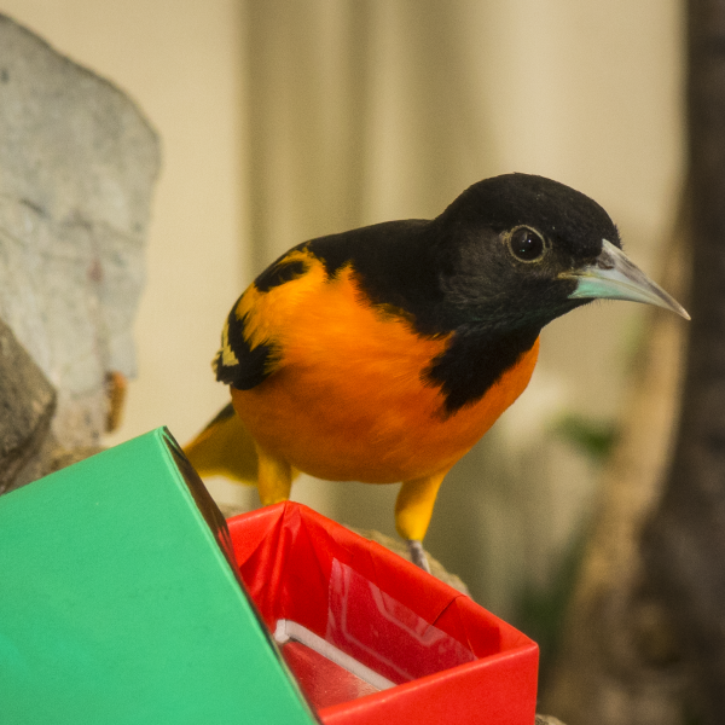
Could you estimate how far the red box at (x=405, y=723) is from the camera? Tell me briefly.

Its depth is about 29.6cm.

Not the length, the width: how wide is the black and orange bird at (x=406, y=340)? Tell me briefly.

Best guess: 4.2cm.

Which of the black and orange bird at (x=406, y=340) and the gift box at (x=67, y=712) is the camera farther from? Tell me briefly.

I'd go with the black and orange bird.

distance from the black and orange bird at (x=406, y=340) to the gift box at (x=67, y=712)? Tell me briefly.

~9.0cm

